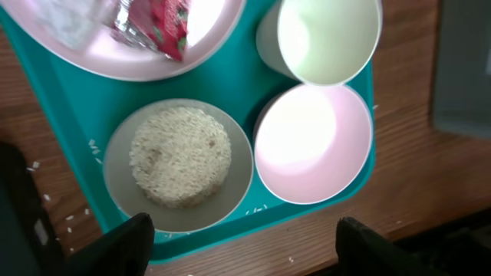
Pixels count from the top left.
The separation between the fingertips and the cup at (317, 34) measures twenty centimetres.
